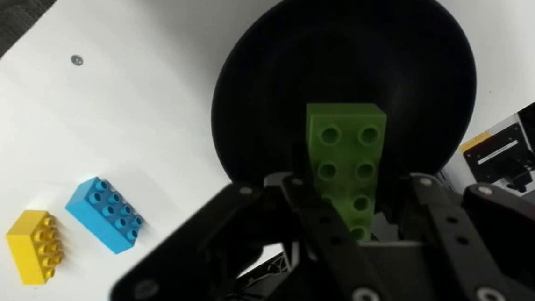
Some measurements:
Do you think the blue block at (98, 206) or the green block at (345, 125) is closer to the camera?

green block

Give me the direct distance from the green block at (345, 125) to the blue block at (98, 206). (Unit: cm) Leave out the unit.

22.9

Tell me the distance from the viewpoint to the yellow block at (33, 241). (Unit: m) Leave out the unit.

0.294

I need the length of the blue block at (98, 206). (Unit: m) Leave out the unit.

0.066

